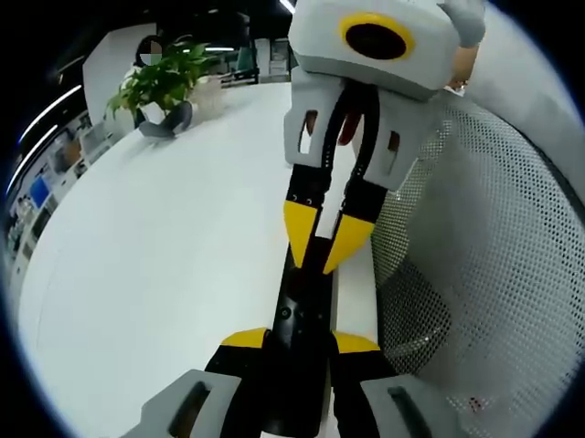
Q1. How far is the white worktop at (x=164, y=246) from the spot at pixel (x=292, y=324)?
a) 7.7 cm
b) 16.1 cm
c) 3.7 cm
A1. b

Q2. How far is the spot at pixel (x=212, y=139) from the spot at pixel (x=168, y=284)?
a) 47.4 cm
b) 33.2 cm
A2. b

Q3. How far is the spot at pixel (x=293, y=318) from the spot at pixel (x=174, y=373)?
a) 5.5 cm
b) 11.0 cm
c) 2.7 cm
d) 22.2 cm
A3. b

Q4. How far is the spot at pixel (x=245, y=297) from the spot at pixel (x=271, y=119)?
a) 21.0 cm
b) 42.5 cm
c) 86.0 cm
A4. b

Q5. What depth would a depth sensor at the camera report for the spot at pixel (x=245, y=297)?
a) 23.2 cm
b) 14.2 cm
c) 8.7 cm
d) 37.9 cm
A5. b

